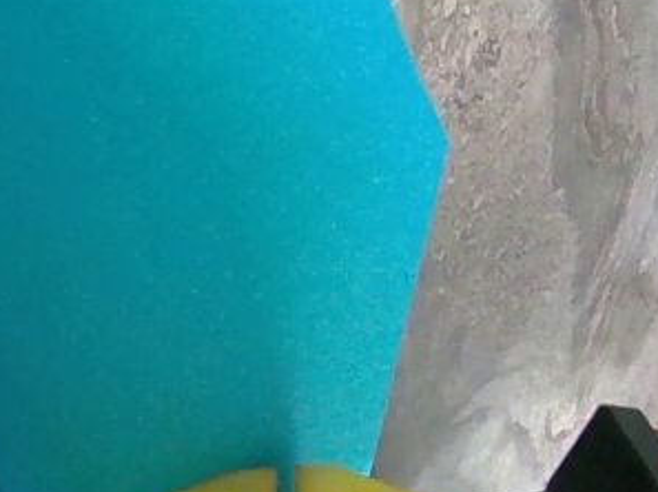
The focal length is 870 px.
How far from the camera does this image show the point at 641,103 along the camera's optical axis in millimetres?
239

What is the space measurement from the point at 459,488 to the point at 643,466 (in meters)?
0.066

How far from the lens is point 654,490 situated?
15.5cm

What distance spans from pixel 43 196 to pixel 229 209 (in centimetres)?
1.7

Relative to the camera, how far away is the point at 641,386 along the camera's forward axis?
394mm

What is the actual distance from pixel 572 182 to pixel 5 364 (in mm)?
171

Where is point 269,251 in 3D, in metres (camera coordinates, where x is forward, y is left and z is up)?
(0.077, 0.005, 0.000)

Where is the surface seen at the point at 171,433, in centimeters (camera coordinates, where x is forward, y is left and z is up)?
(7.7, 1.4, -1.6)

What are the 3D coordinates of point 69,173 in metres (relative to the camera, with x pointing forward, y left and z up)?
(0.060, 0.018, 0.005)

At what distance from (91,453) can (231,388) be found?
14 millimetres

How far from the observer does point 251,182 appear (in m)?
0.073

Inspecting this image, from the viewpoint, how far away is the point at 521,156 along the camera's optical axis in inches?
6.89

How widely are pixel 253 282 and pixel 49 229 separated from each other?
2.2 cm

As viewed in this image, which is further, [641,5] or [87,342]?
[641,5]

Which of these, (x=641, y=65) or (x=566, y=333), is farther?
(x=566, y=333)

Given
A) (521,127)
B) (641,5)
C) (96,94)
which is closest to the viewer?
(96,94)

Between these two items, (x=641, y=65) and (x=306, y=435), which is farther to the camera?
(x=641, y=65)

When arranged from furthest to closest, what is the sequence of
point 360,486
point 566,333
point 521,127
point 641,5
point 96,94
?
point 566,333 > point 641,5 > point 521,127 > point 360,486 > point 96,94

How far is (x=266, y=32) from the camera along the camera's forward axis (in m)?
0.067

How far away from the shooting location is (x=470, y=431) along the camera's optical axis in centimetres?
20.8

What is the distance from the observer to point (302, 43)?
0.071 m

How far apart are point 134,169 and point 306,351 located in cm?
3.0

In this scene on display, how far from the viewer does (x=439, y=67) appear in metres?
0.133
